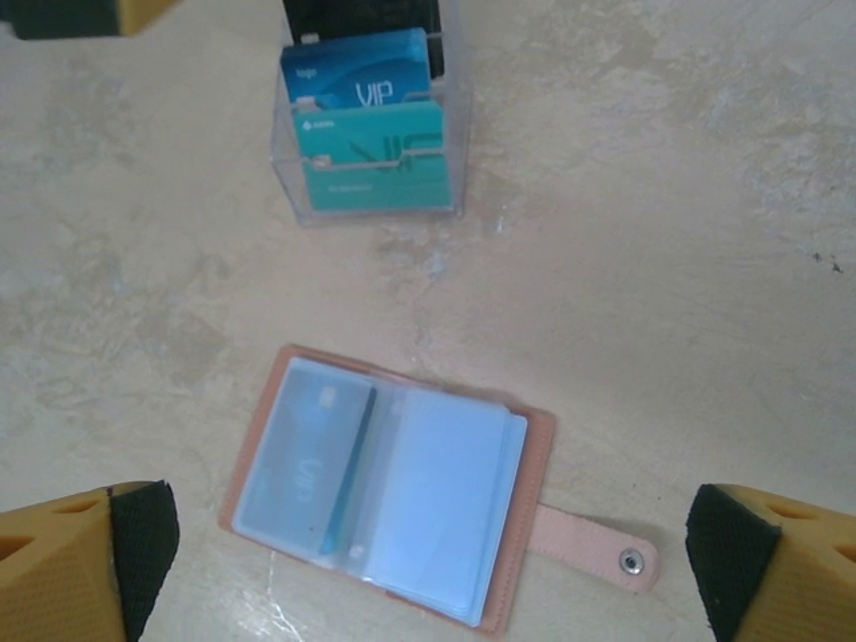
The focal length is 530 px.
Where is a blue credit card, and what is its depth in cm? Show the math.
Position in the image: (372, 70)
Endpoints: (284, 81), (428, 62)
Span in pixels = √((428 - 284)² + (81 - 62)²) = 145 px
True span ≈ 8.6 cm
Distance from the camera = focal length × true span / span in pixels = 530 × 8.6 / 145 = 31.4 cm
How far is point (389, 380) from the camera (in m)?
0.290
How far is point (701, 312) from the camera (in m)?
0.262
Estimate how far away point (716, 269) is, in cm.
26.7
